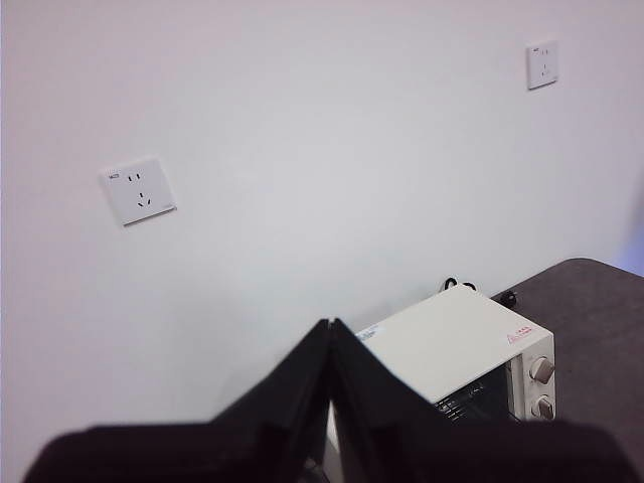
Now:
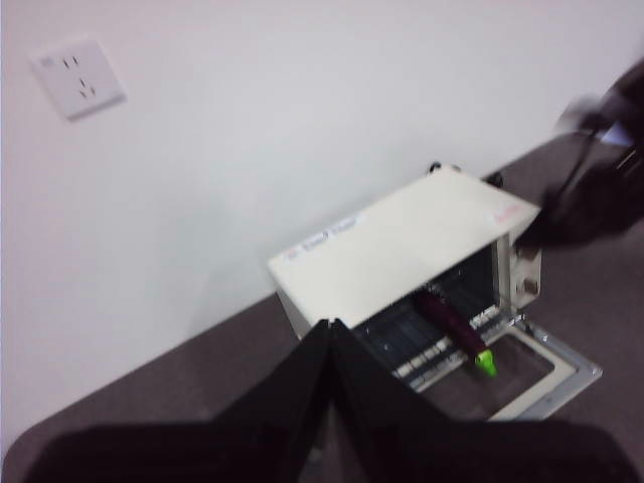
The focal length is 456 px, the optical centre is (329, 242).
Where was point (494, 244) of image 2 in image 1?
[508, 363]
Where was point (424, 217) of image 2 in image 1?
[440, 333]
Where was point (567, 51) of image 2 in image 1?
[571, 185]
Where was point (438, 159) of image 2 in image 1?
[452, 275]
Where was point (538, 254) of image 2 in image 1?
[552, 376]
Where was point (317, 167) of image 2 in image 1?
[339, 277]
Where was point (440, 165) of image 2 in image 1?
[455, 281]
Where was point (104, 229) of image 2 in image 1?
[136, 325]
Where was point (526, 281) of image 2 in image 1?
[541, 404]
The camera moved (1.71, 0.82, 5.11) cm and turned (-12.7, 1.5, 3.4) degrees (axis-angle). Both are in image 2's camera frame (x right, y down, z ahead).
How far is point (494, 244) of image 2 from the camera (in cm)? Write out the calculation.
In image 1: (508, 363)
Lens distortion: small
Corrected for the turn = (508, 363) rotated by (12.7, -1.5, -3.4) degrees = (493, 249)
Disparity in y = 249 - 244 = 5 px, too small to triangulate
Estimated depth ~ 64.6 cm
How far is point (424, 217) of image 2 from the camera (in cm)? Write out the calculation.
In image 1: (440, 333)
Lens distortion: small
Corrected for the turn = (440, 333) rotated by (12.7, -1.5, -3.4) degrees = (428, 224)
Disparity in y = 224 - 217 = 7 px, too small to triangulate
Estimated depth ~ 69.4 cm
